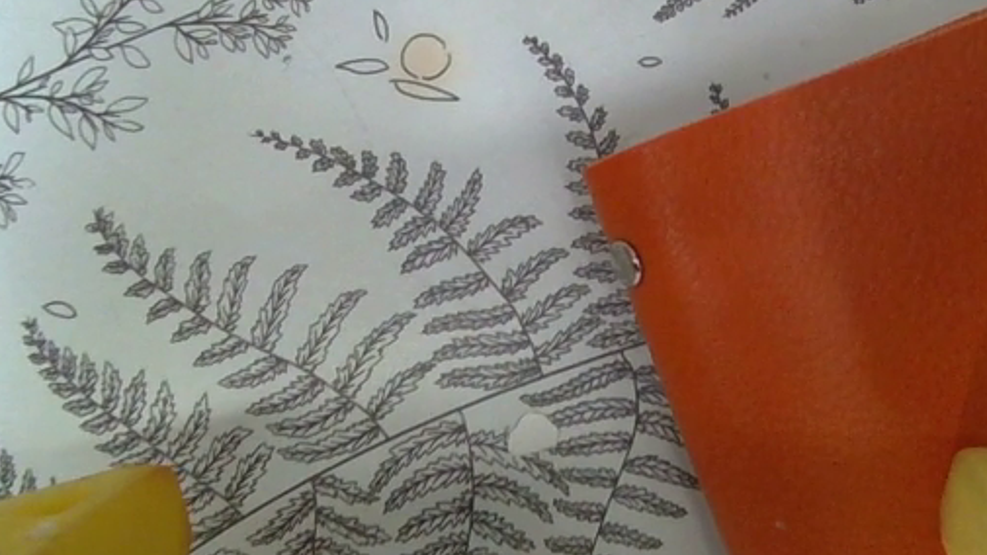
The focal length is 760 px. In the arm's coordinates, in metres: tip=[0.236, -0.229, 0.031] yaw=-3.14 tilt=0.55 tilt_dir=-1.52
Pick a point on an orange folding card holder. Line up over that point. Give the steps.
Orange folding card holder: pixel (903, 255)
Where the gripper would land: (565, 466)
Gap right in the image ≈ 0.043 m
Gap up in the image ≈ 0.029 m
Image right, in the arm's axes = (cos(yaw), sin(yaw)) = (cos(-3.14), sin(-3.14)) = (-1.000, -0.002)
Image up, in the arm's axes = (-sin(yaw), cos(yaw)) = (0.002, -1.000)
Move = gap right × image right + gap up × image up = 0.043 × (-1.000, -0.002) + 0.029 × (0.002, -1.000) = (-0.043, -0.029) m
Target = tip + move = (0.236, -0.229) + (-0.043, -0.029) = (0.193, -0.258) m
Length of the move = √((-0.043)² + (-0.029)²) = 0.052 m
Lined up already (within 0.02 m)? 0.052 ≥ 0.02, so no
